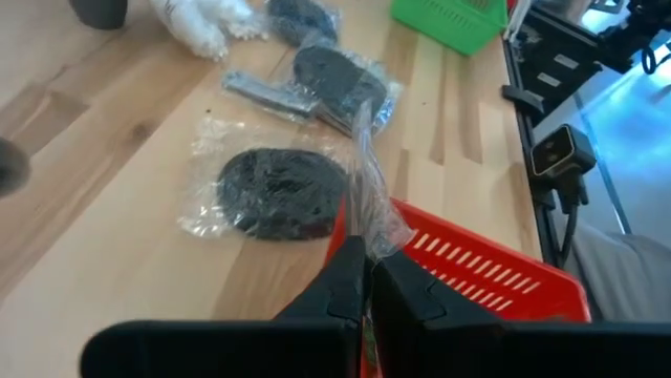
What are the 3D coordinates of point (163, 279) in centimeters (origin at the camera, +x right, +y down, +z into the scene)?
(-9.4, 4.7, 18.2)

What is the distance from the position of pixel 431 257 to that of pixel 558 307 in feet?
0.26

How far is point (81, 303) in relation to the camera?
0.16 meters

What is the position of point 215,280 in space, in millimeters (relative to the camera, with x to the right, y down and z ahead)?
(-69, 50, 191)

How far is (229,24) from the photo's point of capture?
311 mm

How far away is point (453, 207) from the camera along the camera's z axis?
11.30 inches

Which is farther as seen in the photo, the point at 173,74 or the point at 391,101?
the point at 391,101

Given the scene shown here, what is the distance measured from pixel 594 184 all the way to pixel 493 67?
2.05 meters

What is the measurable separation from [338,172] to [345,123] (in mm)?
50

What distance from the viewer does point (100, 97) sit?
9.21 inches

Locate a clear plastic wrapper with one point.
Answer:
(372,200)

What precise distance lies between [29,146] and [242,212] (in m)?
0.13

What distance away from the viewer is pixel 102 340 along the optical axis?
0.112 ft

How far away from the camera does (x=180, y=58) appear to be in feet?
0.92

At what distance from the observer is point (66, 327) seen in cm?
15.7

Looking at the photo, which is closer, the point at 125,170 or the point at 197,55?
the point at 125,170

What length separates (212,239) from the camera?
20.3 cm

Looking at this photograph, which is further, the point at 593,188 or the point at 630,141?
the point at 630,141
